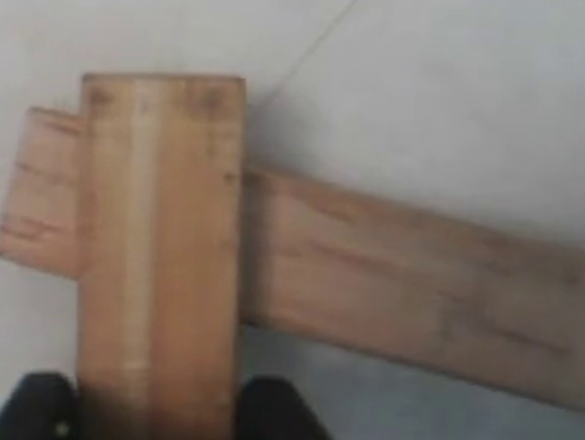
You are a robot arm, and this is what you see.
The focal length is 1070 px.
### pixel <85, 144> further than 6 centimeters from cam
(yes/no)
yes

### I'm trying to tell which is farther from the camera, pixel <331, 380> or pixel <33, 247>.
pixel <331, 380>

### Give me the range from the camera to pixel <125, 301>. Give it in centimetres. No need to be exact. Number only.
11

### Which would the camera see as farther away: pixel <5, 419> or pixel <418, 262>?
pixel <418, 262>

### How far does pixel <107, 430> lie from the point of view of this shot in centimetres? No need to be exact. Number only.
11

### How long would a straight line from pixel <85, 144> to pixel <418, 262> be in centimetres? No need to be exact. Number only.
4

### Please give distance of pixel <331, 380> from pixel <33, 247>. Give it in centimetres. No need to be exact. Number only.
5

